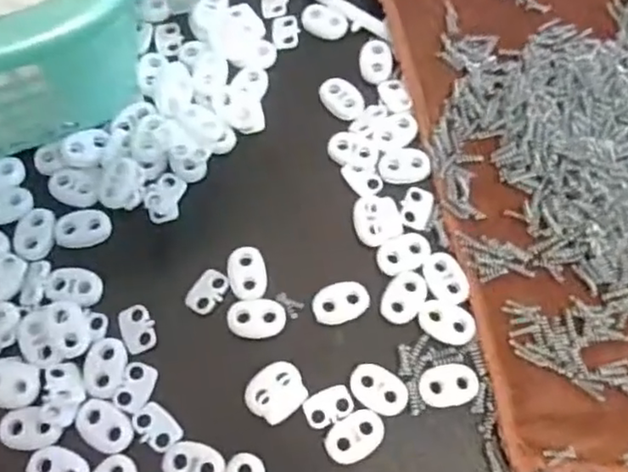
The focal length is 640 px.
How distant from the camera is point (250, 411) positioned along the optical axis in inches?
9.44

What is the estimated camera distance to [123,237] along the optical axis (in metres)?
0.270

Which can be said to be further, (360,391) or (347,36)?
(347,36)

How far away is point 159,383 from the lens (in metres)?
0.247

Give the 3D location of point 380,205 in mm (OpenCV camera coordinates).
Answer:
(28, -13, 275)

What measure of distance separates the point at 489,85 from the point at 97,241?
18.7cm

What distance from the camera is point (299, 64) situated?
1.001ft

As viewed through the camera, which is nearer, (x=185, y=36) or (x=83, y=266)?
(x=83, y=266)

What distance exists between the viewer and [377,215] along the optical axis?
273 mm

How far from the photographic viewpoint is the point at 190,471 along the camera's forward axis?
23.1 cm

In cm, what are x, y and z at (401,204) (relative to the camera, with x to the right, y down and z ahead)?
(3.8, -1.4, 27.7)

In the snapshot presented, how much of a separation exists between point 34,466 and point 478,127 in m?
0.225

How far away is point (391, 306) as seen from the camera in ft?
0.845

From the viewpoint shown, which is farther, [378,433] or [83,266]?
[83,266]

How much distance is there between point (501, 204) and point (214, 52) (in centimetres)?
14.7

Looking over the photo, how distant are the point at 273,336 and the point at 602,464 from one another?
13.0 centimetres

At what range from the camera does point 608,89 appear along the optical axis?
0.948 ft

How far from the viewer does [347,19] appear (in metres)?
0.313

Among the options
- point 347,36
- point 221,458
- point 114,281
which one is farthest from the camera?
point 347,36

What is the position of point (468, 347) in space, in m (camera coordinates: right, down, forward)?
(0.061, 0.044, 0.253)

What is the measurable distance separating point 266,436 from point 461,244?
0.361 feet

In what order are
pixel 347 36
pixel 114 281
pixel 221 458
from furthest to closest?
pixel 347 36 → pixel 114 281 → pixel 221 458

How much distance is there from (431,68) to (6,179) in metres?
0.194
